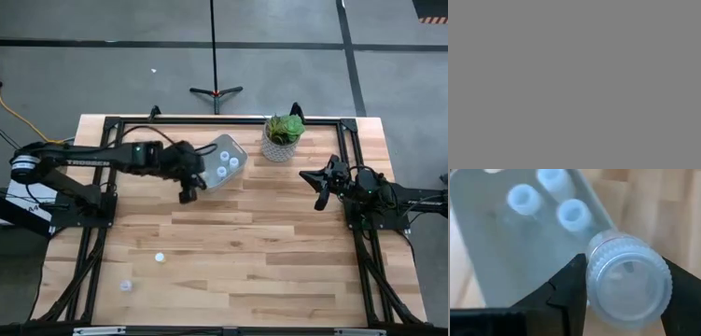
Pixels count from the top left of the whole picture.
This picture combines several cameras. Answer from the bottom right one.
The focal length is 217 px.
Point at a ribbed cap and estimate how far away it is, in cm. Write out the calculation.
Location: (592, 277)
Opposite edges: (619, 324), (637, 238)
Size in the image = sqrt((637 - 619)^2 + (324 - 238)^2) = 88 px
Real size ≈ 3.5 cm
Depth = focal length * real size / size in the image = 217 * 3.5 / 88 = 8.6 cm
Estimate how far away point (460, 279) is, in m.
0.291
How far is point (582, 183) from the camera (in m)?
0.279
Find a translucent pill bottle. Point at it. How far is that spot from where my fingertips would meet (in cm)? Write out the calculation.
Where the fingertips would meet: pixel (623, 267), depth ≈ 11.0 cm
Translucent pill bottle: pixel (628, 286), depth ≈ 8.6 cm
Forward = object depth - fingertip depth = 8.6 - 11.0 = -2.4 cm
Right of the fingertips ≈ 0.0 cm
Down from the fingertips ≈ 0.3 cm
Distance = sqrt(forward^2 + right^2 + down^2) = sqrt((-2.4)^2 + 0.0^2 + 0.3^2) = 2.4 cm
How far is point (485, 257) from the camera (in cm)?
23.1
